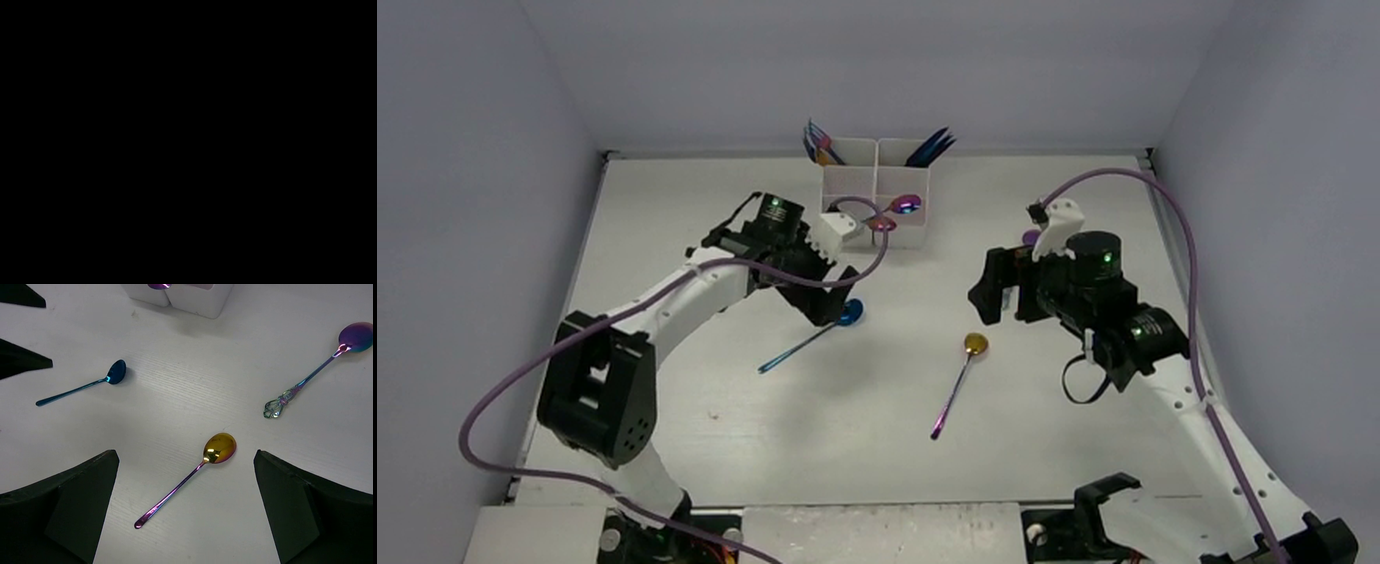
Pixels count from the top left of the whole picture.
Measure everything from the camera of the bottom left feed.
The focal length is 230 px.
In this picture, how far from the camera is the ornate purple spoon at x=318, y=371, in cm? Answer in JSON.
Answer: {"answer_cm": 32.4}
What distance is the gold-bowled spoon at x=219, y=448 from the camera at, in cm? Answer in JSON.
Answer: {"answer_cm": 33.5}
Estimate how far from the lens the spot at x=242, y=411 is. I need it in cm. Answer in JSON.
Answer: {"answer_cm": 35.0}
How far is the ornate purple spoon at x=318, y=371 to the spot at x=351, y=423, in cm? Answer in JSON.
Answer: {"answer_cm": 8.4}
